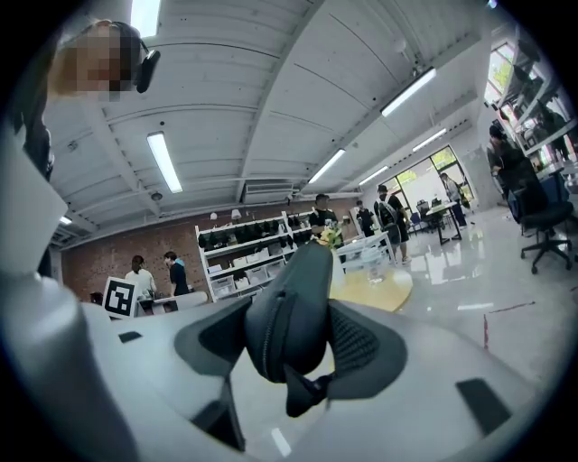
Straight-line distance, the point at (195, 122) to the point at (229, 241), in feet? 7.2 ft
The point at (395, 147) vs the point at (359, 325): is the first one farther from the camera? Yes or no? Yes
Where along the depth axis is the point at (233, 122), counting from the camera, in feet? 5.2 ft
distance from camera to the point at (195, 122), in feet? 4.3 ft
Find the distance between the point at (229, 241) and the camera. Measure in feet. 9.0 ft
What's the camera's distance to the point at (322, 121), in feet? 6.7 ft
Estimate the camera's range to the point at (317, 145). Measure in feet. 8.8 ft
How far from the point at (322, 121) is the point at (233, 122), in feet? 5.1 ft
